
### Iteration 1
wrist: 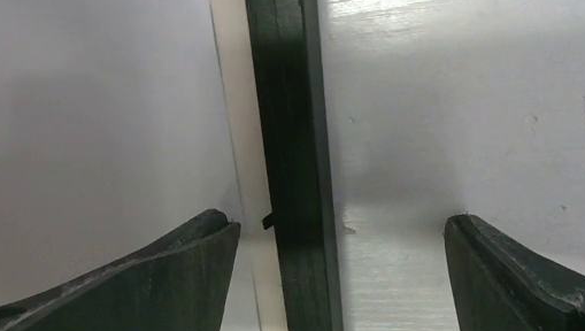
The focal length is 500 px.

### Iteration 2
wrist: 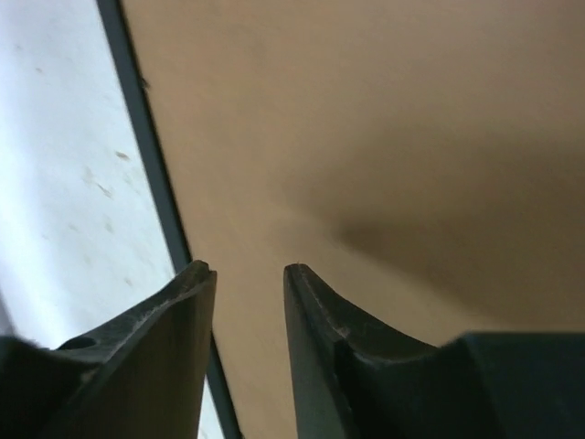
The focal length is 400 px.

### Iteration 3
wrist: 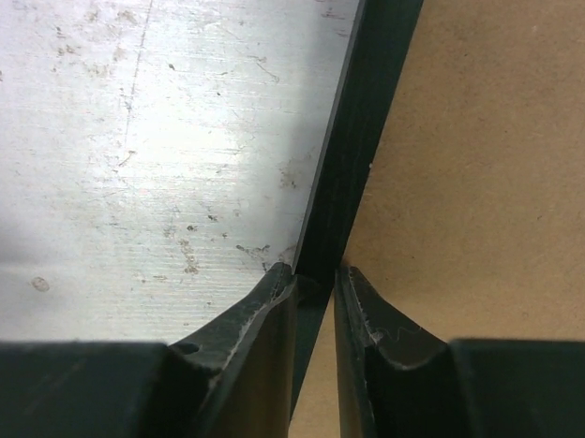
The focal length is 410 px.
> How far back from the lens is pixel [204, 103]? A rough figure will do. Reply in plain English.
It's 133 mm away.
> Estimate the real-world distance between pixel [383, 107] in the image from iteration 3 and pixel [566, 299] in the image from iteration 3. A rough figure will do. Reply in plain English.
Somewhere around 116 mm.
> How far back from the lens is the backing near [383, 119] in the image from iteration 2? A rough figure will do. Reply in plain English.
Roughly 144 mm.
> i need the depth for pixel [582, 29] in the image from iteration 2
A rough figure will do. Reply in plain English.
About 108 mm from the camera.
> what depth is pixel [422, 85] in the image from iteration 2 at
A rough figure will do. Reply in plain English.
Estimated at 134 mm.
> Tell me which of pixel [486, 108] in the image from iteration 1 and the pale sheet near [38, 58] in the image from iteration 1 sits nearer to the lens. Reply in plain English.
That would be pixel [486, 108] in the image from iteration 1.
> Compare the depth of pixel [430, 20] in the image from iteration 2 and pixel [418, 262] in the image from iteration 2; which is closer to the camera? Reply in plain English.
It's pixel [430, 20] in the image from iteration 2.
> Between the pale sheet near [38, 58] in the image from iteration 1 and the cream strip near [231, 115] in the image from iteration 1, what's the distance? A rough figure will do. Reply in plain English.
It's about 64 mm.
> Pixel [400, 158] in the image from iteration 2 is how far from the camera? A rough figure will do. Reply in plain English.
The camera is 145 mm from pixel [400, 158] in the image from iteration 2.
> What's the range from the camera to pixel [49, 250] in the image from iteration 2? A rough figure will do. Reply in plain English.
About 380 mm.
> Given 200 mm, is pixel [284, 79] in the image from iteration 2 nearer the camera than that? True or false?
True.
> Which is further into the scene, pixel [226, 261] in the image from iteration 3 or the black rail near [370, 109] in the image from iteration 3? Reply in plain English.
Pixel [226, 261] in the image from iteration 3 lies farther out.
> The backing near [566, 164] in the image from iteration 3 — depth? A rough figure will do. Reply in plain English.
It's about 132 mm away.
